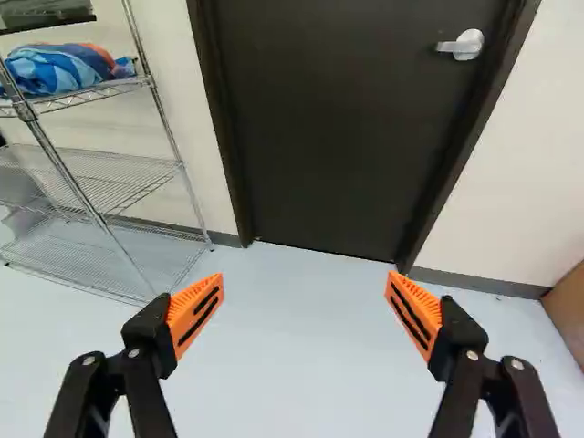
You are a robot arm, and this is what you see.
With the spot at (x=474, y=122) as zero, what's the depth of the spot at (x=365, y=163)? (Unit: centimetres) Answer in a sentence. Relative to the spot at (x=474, y=122), the spot at (x=365, y=163) is further back by 24.1 cm.
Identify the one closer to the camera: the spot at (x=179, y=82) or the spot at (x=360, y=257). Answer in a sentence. Comparing how far the spot at (x=179, y=82) and the spot at (x=360, y=257) are from the camera, the nearer is the spot at (x=179, y=82).
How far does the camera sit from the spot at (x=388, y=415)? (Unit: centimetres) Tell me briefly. The depth of the spot at (x=388, y=415) is 75.4 cm.
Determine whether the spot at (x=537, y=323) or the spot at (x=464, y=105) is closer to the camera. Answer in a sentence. Of the spot at (x=537, y=323) and the spot at (x=464, y=105), the one in front from the camera's view is the spot at (x=464, y=105).
